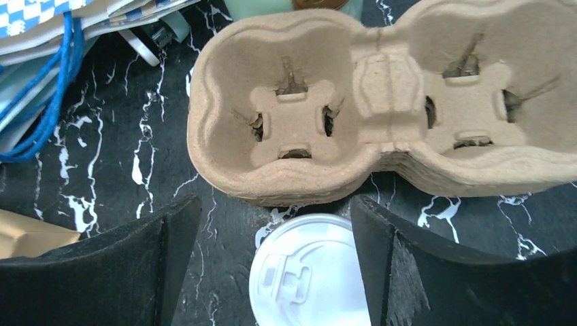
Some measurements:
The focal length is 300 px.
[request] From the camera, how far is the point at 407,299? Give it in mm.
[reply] The depth is 82 millimetres.
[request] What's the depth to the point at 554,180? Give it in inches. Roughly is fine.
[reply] About 5 inches from the camera.
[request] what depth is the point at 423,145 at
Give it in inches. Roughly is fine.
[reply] 5 inches from the camera.
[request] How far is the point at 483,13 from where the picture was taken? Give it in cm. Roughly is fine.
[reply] The camera is 15 centimetres from the point at 483,13.
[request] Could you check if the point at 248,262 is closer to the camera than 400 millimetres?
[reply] Yes
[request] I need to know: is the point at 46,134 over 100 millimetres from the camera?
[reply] Yes
